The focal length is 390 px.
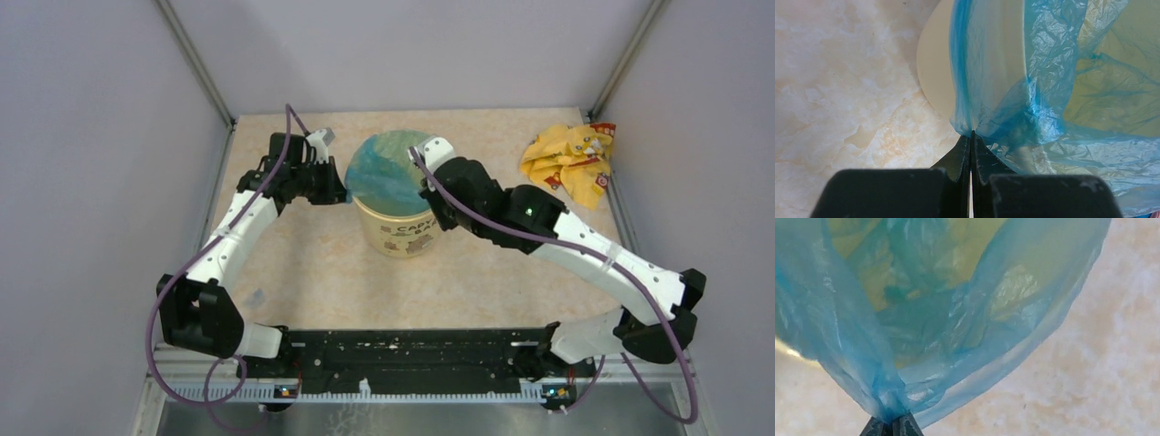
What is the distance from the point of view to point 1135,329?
52.3 centimetres

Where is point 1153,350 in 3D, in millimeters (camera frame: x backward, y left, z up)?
(-526, -226, -30)

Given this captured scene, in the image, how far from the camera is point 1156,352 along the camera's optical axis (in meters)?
0.527

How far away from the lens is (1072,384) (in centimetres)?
48.7

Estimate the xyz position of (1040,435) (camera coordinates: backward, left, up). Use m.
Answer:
(-0.467, -0.083, -0.126)

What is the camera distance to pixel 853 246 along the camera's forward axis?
10.42 inches

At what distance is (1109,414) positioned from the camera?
19.56 inches

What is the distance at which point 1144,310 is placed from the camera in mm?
530

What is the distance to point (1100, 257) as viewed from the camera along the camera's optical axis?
52.2 centimetres

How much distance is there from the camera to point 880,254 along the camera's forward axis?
26.9 cm

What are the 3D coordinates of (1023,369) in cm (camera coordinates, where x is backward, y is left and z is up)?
(-47.1, -6.3, -5.0)

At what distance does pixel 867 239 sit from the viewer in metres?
0.269
